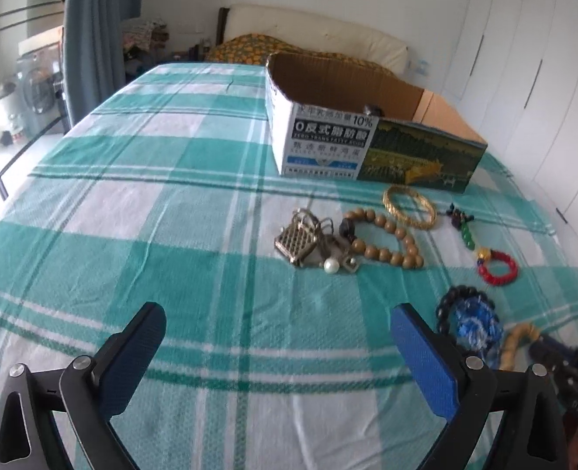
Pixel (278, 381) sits 5.4 in from the camera.
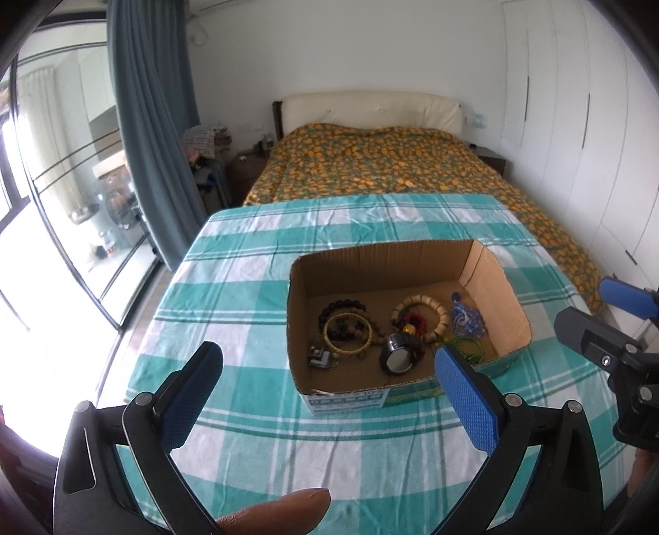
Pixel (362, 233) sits 21.7 in from the camera.
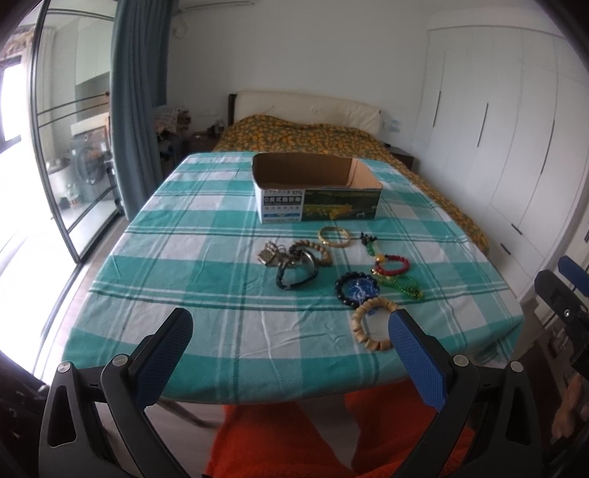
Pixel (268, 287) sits 13.9 in from the camera.
